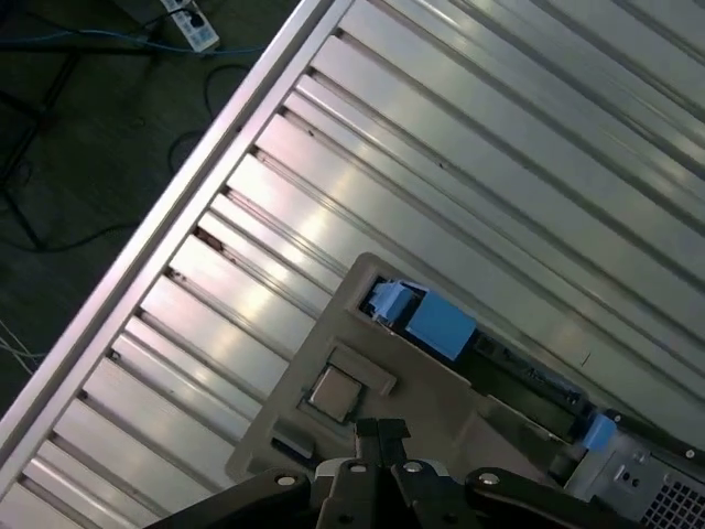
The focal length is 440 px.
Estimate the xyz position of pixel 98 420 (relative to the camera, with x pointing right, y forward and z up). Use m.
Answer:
(-0.202, 0.346, -0.120)

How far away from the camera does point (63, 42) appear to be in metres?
1.075

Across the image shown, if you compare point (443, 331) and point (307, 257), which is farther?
point (307, 257)

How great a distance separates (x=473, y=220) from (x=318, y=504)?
0.285 m

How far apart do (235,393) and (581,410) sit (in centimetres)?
25.1

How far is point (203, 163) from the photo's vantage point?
35.2cm

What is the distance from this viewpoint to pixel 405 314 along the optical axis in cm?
19.3

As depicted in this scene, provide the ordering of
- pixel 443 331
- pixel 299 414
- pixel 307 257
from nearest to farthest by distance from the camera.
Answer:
pixel 443 331 < pixel 299 414 < pixel 307 257

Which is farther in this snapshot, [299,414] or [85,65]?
[85,65]

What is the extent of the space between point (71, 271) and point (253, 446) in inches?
43.37

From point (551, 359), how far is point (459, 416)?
0.088 metres

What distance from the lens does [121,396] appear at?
0.347 metres

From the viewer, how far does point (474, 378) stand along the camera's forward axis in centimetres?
19.6

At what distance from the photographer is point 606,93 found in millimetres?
359

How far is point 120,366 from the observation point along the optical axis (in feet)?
1.150

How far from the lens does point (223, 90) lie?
3.931 feet

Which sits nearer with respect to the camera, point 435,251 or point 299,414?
point 299,414

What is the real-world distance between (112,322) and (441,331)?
0.278 m

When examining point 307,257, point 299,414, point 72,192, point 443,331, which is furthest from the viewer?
point 72,192

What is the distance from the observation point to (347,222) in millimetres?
354

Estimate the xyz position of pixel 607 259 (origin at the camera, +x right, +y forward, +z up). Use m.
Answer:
(0.210, 0.355, 0.009)

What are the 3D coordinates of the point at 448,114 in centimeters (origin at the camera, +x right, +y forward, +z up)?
(8.1, 35.8, 12.9)

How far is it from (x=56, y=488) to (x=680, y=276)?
21.04 inches
